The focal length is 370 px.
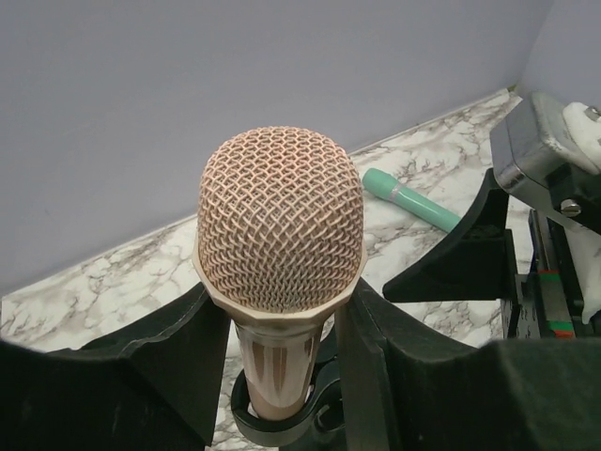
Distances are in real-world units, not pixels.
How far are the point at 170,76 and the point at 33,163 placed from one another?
0.22 metres

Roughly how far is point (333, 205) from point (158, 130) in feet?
1.71

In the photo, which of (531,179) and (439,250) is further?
(439,250)

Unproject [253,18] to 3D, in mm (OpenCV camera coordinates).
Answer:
(-66, -279, 481)

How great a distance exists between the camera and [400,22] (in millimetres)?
584

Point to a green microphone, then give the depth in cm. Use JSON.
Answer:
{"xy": [412, 202], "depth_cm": 63.4}

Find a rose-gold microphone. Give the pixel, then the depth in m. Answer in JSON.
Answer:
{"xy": [281, 230], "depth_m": 0.087}

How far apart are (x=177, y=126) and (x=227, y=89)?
9.3cm

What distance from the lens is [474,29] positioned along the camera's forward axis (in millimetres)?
663

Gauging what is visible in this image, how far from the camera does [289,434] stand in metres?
0.16

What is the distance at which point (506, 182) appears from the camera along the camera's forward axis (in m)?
0.13

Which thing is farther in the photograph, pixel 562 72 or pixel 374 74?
pixel 562 72

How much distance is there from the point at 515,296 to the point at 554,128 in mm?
108

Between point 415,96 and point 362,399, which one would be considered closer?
point 362,399

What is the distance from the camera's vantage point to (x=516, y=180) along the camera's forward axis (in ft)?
0.42

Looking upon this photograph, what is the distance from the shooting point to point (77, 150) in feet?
1.67

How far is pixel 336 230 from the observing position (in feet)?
0.30

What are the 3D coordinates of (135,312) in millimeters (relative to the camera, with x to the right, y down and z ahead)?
(-272, 134, 594)

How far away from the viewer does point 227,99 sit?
0.55m
